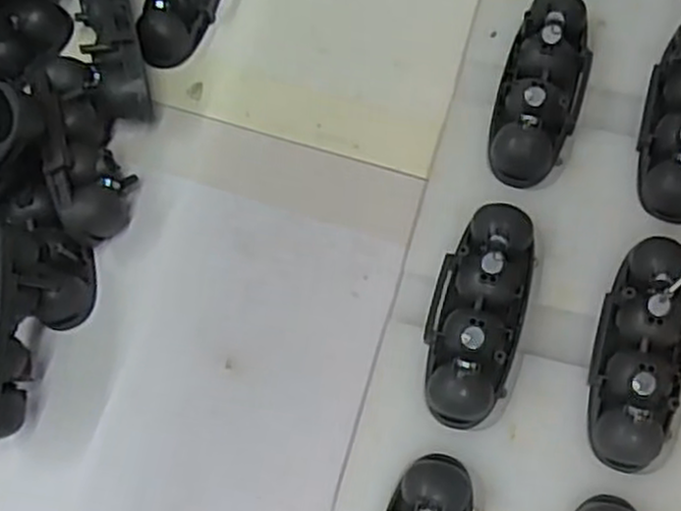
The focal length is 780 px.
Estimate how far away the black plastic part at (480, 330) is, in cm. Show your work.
Edge pixels: (503, 202), (447, 427)
True span ≈ 6.4 cm
Span in the image = sqrt((503 - 447)^2 + (427 - 202)^2) = 232 px
Depth = focal length * true span / span in the image = 780 * 6.4 / 232 = 21.5 cm
